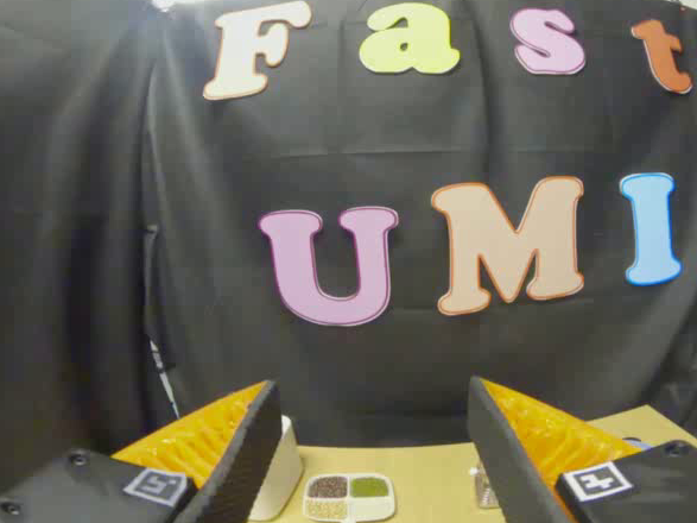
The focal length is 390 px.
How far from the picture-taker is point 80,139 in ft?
2.110

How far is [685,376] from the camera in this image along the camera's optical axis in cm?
73.9

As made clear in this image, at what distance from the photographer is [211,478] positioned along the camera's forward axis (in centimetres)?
8.1

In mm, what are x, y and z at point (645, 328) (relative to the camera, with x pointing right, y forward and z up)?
(708, 730, -205)

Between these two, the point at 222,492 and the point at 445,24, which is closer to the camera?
the point at 222,492

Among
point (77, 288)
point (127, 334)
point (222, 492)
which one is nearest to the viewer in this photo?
point (222, 492)

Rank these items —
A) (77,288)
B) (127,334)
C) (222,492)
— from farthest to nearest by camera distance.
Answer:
1. (127,334)
2. (77,288)
3. (222,492)

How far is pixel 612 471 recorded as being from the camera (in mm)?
62

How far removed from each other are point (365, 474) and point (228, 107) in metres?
0.895

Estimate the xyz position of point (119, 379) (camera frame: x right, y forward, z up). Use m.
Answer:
(-0.504, 0.707, -0.301)

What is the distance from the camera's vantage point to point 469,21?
2.336 ft

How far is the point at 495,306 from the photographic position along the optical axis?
29.90 inches

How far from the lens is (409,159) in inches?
29.72

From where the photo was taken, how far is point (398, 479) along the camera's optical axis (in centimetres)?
59.9

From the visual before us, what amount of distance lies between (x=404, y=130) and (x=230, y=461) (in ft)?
2.531

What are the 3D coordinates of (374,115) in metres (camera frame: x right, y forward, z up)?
(0.050, 0.755, 0.345)

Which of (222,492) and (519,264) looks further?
(519,264)

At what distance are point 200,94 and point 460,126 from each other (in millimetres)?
594

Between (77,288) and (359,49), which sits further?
(359,49)

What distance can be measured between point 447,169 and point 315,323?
1.489 feet

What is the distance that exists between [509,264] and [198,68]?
2.862 ft

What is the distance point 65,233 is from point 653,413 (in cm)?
133.8

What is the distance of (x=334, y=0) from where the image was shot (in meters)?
0.739
